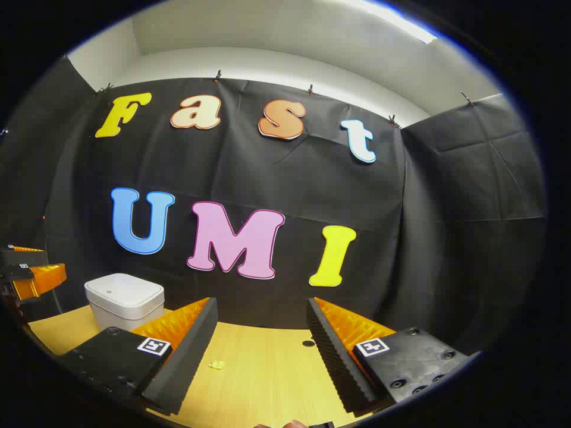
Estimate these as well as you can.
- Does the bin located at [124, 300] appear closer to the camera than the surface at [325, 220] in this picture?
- Yes
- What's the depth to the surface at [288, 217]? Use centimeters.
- 71.2 cm
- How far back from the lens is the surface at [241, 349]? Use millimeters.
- 514 mm
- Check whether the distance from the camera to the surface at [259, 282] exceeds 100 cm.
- No
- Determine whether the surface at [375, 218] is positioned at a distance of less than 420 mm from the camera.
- No
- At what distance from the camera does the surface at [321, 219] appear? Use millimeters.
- 733 mm
